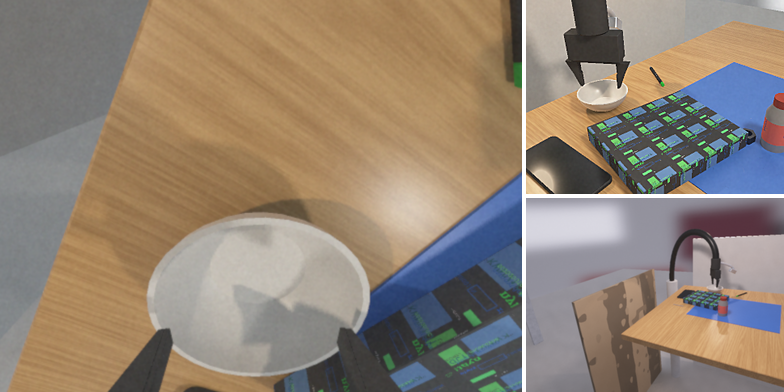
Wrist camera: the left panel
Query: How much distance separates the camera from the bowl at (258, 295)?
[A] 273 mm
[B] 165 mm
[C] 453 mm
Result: B
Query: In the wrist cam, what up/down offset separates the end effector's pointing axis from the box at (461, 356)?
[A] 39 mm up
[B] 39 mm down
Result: B
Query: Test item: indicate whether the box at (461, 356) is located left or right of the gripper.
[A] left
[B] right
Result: B
